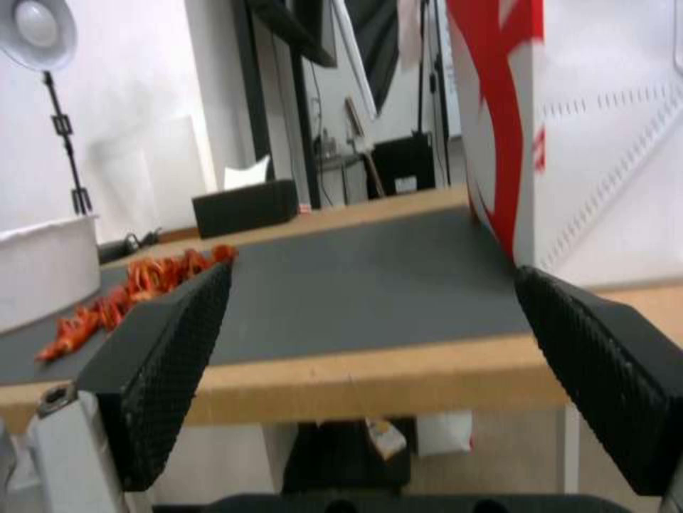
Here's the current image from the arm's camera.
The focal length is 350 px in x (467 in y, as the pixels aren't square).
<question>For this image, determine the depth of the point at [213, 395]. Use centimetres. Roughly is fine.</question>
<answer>23</answer>
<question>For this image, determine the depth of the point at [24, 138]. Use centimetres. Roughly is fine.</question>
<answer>97</answer>
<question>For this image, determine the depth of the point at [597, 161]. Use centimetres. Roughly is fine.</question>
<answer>22</answer>
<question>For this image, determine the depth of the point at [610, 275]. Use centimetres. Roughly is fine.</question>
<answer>23</answer>
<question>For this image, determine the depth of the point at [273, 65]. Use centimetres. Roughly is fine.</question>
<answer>116</answer>
